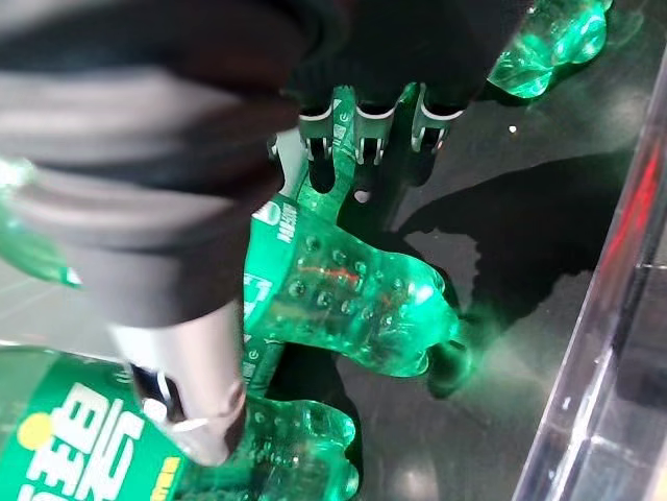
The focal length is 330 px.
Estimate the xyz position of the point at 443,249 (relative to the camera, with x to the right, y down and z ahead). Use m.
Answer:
(0.080, -0.011, 0.210)

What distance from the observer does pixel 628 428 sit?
112 mm

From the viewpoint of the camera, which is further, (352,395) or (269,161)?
(352,395)

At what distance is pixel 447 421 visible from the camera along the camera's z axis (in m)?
0.18

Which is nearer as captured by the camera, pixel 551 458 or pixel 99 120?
pixel 99 120

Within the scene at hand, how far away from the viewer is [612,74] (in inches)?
6.45

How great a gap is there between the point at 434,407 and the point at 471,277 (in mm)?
76

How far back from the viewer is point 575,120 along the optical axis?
0.17 m

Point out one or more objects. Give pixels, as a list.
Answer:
- green bottle (349,297)

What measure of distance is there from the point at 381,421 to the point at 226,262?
185 millimetres

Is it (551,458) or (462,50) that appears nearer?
(462,50)

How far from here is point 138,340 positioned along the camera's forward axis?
0.217 feet

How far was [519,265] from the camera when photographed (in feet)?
0.56

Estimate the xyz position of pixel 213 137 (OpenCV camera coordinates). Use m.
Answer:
(-0.015, -0.019, 0.048)

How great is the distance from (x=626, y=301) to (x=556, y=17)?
0.483 feet

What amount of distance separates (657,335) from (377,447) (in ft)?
0.50

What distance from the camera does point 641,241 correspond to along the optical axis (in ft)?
0.39

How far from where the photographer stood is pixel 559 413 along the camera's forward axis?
12.4cm
